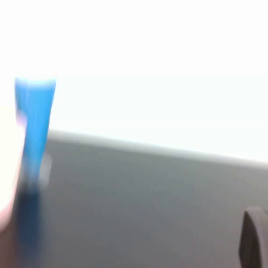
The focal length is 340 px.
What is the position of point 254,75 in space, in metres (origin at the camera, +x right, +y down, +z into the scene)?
(0.220, -0.107, 0.624)

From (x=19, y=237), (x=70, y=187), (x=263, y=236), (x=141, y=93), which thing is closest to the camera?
(x=263, y=236)

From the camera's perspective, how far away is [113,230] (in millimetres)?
404

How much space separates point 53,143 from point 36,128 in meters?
0.146

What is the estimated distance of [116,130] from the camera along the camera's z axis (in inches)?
26.52

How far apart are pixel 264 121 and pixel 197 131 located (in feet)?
0.419

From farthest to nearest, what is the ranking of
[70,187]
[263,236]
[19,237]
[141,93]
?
[141,93], [70,187], [19,237], [263,236]

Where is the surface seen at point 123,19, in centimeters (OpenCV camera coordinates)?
(-1.9, -20.0, 59.2)

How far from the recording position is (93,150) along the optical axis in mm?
589

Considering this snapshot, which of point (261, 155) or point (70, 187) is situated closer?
point (70, 187)

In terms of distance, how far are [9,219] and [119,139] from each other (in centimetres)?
31.4

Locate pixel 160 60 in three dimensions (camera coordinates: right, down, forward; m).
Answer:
(0.048, -0.134, 0.618)

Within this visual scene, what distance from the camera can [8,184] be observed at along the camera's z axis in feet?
1.202

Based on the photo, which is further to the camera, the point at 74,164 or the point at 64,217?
the point at 74,164

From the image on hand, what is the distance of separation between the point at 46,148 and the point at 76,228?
0.209m

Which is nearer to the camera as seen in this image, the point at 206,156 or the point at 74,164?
the point at 74,164

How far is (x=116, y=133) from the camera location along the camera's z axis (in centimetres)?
67.5

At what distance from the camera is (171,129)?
2.201 feet

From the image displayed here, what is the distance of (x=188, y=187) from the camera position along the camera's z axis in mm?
534

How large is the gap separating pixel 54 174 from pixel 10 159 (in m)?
0.146

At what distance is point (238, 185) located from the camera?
572mm

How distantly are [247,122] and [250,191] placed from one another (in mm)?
158

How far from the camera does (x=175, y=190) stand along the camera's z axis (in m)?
0.517
